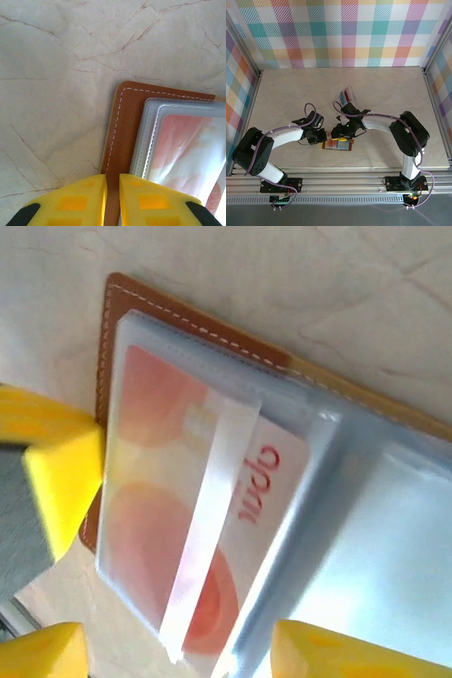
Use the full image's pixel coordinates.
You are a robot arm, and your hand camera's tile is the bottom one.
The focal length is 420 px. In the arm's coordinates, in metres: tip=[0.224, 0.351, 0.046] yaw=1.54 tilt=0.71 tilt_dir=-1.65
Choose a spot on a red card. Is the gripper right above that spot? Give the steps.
Red card: pixel (176, 526)
Going straight down, the gripper lands at: (227, 598)
Error right in the picture ≈ -0.017 m
Error up in the picture ≈ 0.014 m
Picture right, in the arm's axes = (cos(yaw), sin(yaw)) = (cos(1.54), sin(1.54)) = (0.031, 1.000)
Picture up, in the arm's axes = (-sin(yaw), cos(yaw)) = (-1.000, 0.031)
Move = error right × picture right + error up × picture up = -0.017 × (0.031, 1.000) + 0.014 × (-1.000, 0.031) = (-0.015, -0.017) m
Target = tip + move = (0.224, 0.351) + (-0.015, -0.017) = (0.209, 0.334) m
Distance to move = √((-0.015)² + (-0.017)²) = 0.023 m
Lined up (within 0.02 m)? 0.023 ≥ 0.02, so no
